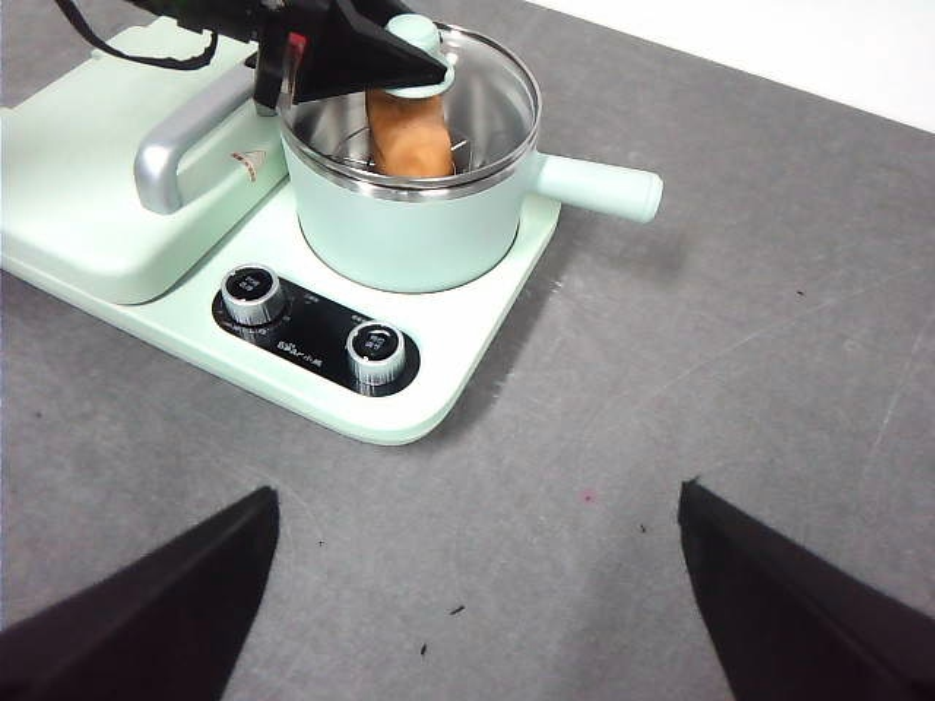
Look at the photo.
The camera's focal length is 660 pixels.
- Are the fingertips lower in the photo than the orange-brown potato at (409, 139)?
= Yes
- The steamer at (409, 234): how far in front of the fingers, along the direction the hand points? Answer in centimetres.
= 27.3
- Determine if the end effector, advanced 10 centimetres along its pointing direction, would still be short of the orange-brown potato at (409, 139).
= Yes
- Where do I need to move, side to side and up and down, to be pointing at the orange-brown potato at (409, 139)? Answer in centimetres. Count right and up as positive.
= (-4.1, 4.6)
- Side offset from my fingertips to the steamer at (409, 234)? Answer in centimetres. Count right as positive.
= -4.0
